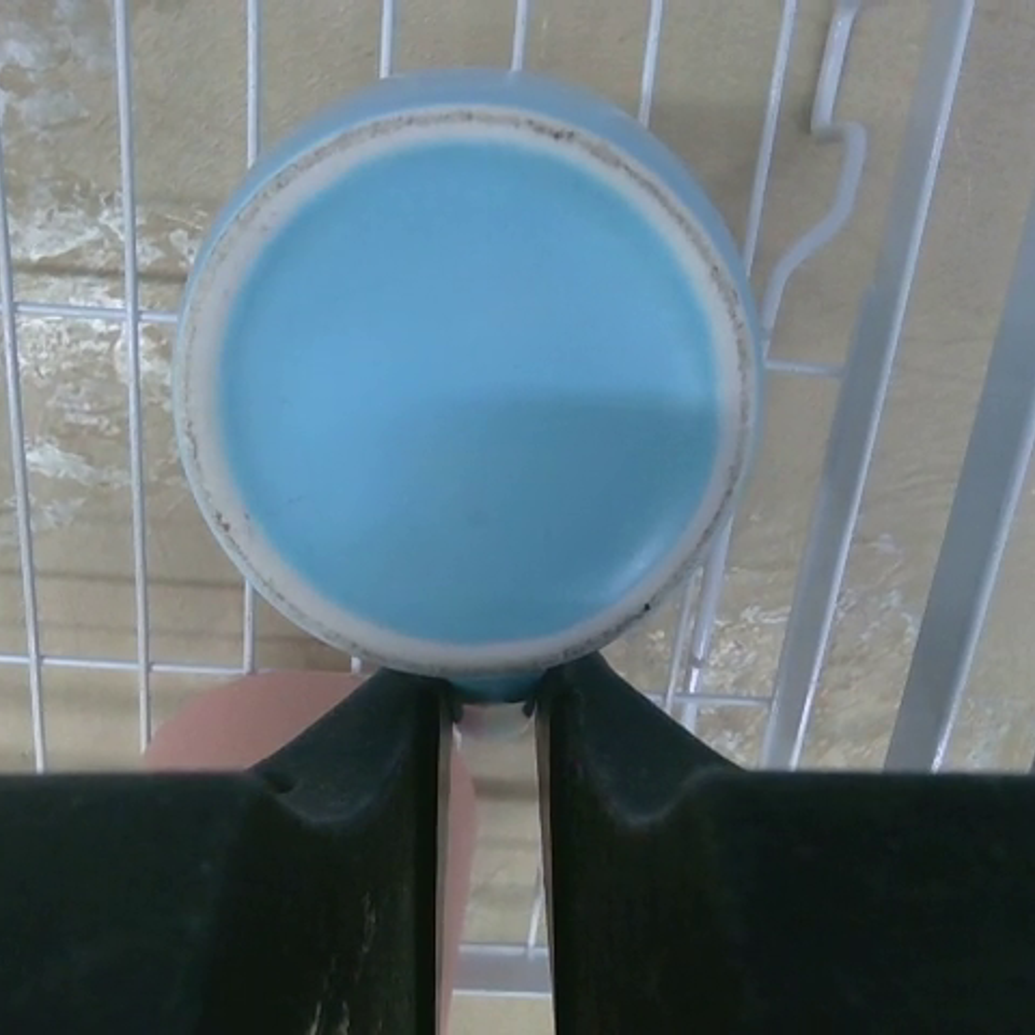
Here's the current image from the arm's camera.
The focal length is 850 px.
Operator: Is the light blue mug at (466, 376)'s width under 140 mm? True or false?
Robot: true
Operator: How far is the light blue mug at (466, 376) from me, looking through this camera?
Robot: Close to 8.5 cm.
